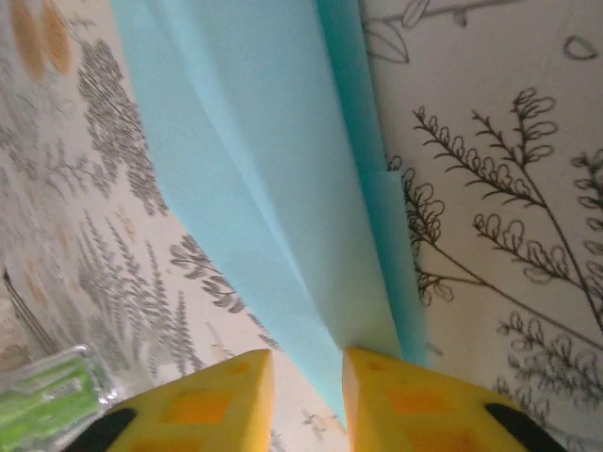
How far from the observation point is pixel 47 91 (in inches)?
7.58

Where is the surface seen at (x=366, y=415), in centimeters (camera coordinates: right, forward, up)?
(1.1, 6.7, -3.5)

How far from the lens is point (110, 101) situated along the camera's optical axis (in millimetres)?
147

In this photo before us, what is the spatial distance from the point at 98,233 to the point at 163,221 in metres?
0.082

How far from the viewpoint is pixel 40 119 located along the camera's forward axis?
213 mm

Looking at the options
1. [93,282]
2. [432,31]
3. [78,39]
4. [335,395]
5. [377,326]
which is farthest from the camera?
[93,282]

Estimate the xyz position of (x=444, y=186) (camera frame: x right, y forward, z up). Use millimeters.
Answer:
(26, 68, 7)

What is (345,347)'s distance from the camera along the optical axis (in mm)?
91

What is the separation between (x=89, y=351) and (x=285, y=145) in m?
0.313

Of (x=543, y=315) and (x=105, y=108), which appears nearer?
(x=543, y=315)

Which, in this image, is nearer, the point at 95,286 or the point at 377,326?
the point at 377,326

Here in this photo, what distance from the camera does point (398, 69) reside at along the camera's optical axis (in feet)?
0.220

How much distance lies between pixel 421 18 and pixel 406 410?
0.067 metres

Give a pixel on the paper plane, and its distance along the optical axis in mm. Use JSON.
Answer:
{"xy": [273, 179], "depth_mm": 90}

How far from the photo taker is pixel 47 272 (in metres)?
0.336

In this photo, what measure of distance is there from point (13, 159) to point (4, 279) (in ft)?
1.322

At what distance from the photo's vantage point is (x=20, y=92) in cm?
22.5

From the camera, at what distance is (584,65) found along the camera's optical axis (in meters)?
0.050
